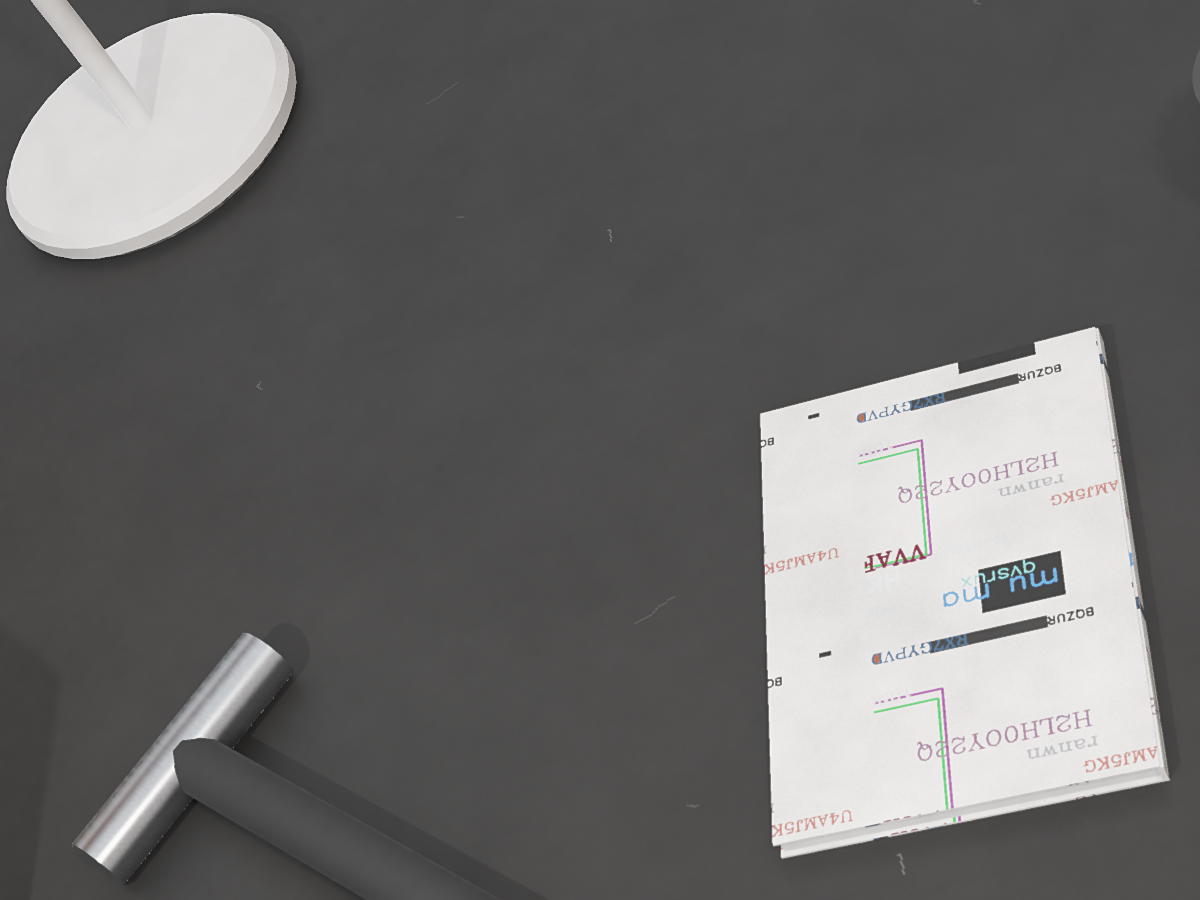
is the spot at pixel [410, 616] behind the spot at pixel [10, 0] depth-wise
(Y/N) N.
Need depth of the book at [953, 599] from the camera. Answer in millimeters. 936mm.
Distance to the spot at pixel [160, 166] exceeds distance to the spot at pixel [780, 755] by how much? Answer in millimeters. 374mm.
